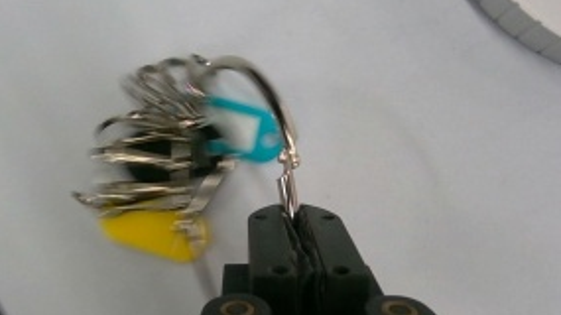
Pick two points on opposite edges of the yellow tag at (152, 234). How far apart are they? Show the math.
Actual span ≈ 1.8 cm
Opposite edges: (148, 251), (159, 211)
Apparent span = √((159 − 148)² + (251 − 211)²) = 41 px
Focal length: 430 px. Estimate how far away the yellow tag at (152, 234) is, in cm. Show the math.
Depth = focal length × actual span / apparent span = 430 × 1.8 / 41 = 18.9 cm
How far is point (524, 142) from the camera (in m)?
0.168
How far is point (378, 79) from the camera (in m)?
0.172
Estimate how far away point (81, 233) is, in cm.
19.1
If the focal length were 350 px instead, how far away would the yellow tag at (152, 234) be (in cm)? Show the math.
Depth = focal length × actual span / apparent span = 350 × 1.8 / 41 = 15.4 cm
